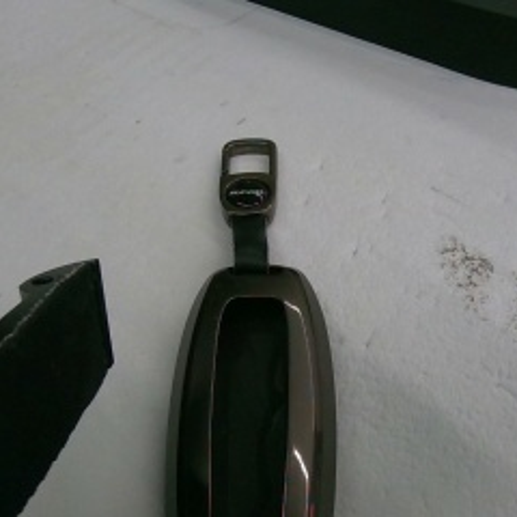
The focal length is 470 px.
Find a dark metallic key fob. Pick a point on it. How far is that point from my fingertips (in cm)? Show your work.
Where the fingertips would meet: pixel (316, 294), depth ≈ 11.2 cm
Dark metallic key fob: pixel (253, 427), depth ≈ 11.3 cm
Ahead = object depth - fingertip depth = 11.3 - 11.2 = 0.1 cm
Right of the fingertips ≈ -1.5 cm
Down from the fingertips ≈ 3.3 cm
Distance = sqrt(ahead^2 + right^2 + down^2) = sqrt(0.1^2 + (-1.5)^2 + 3.3^2) = 3.6 cm
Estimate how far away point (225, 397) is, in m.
0.116
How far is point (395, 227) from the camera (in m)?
0.164
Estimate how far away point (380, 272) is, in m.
0.153
